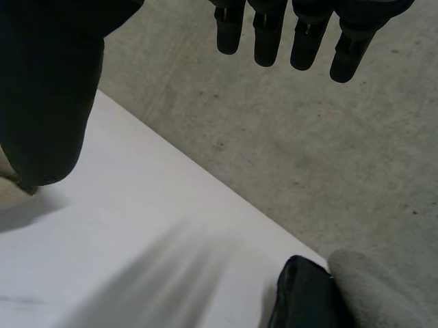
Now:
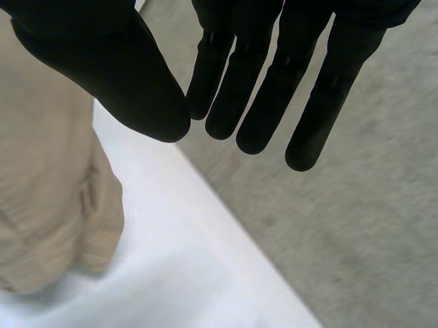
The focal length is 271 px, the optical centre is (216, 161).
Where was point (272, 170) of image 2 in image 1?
[211, 93]
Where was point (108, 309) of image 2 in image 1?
[49, 231]
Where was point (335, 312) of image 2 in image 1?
[298, 216]
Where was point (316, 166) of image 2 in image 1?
[254, 77]
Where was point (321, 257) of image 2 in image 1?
[276, 167]
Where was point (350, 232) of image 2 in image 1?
[298, 134]
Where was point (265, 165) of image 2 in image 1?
[203, 89]
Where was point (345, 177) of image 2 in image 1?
[284, 81]
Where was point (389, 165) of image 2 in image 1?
[322, 59]
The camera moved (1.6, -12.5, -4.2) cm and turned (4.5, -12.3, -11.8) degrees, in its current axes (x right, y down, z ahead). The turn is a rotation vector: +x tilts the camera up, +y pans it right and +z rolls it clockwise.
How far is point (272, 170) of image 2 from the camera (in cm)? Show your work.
Same point in image 1: (211, 93)
Lens distortion: small
Corrected for the turn = (211, 93) rotated by (-4.5, 12.3, 11.8) degrees = (281, 120)
Parallax in y = 120 - 170 = -50 px
Pixels from centre = 120 - 161 = -41 px
Depth = (focal length * move down - pixels from centre * move ahead) / parallax = (271 * (-12.5) - (-41) * (-4.2)) / (-50) = (-3387.5 - 172.2) / (-50) = -3559.7 / (-50) = 71.2 cm
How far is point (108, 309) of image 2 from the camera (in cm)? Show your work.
Same point in image 1: (49, 231)
Lens distortion: small
Corrected for the turn = (49, 231) rotated by (-4.5, 12.3, 11.8) degrees = (107, 218)
Parallax in y = 218 - 309 = -91 px
Pixels from centre = 218 - 161 = 57 px
Depth = (focal length * move down - pixels from centre * move ahead) / parallax = (271 * (-12.5) - 57 * (-4.2)) / (-91) = (-3387.5 - (-239.4)) / (-91) = -3148.1 / (-91) = 34.6 cm
